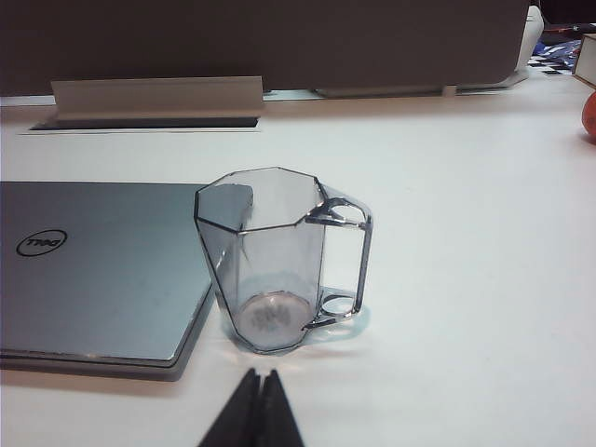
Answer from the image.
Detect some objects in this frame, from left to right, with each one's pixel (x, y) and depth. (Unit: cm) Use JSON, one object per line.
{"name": "gray Dell laptop", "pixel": [110, 279], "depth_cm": 32.2}
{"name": "clear glass mug", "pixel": [262, 231], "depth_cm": 23.0}
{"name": "black monitor", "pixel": [304, 44], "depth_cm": 69.8}
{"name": "black white checkered board", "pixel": [540, 63], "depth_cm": 91.2}

